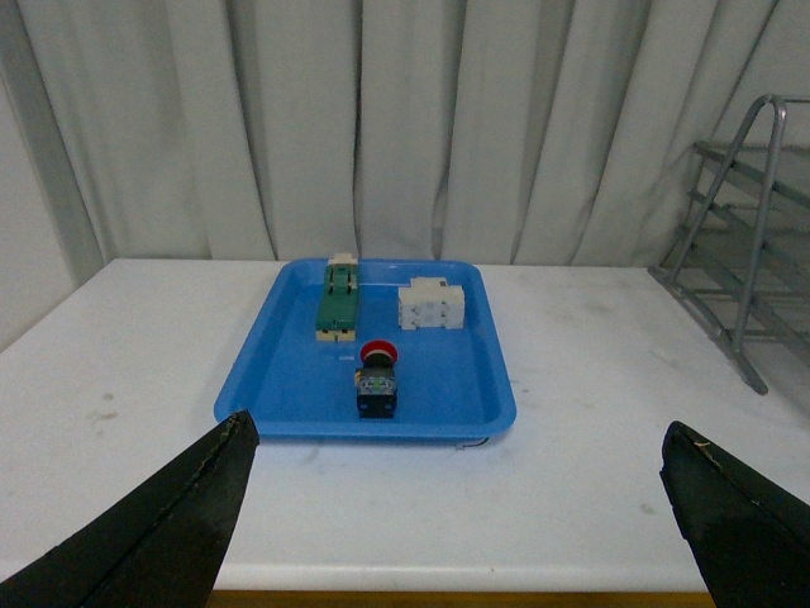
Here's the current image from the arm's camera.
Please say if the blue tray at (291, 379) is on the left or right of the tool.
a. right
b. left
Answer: b. left
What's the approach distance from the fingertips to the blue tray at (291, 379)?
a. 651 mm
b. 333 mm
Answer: b. 333 mm
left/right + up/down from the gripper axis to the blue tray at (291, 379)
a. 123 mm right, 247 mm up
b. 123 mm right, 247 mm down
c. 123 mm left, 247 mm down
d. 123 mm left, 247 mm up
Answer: c. 123 mm left, 247 mm down
